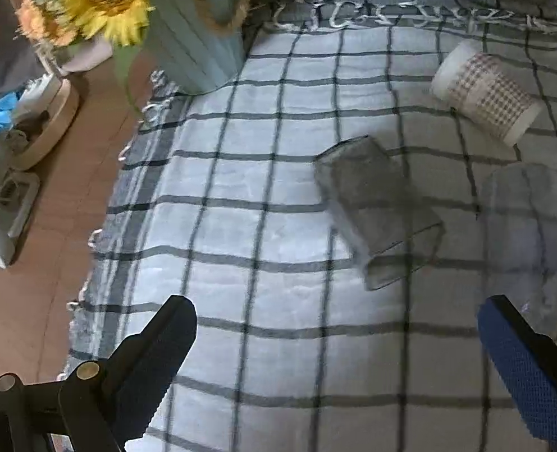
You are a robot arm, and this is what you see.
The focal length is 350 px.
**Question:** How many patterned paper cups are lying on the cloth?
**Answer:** One

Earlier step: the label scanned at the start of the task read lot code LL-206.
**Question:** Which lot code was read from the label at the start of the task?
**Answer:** The lot code read from the label was LL-206.

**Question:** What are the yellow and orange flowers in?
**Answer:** They are in a blue-grey container standing at the edge of the checked cloth.

**Question:** which is nearer, the spot at pixel (48, 245) or the spot at pixel (231, 8)
Tell me briefly.
**Answer:** The spot at pixel (231, 8) is nearer the lens.

**Question:** Give the depth of the checked cloth at (257, 268) relative to the camera. Tell me briefly.
**Answer:** I'd estimate 0.276 m.

**Question:** Please tell me whether the spot at pixel (282, 33) or the spot at pixel (354, 146) is farther from the camera. Tell me briefly.
**Answer:** The spot at pixel (282, 33) is further.

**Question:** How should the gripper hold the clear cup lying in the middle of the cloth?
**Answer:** Grip it gently by its sides, since a thin clear cup could be crushed by a hard squeeze.

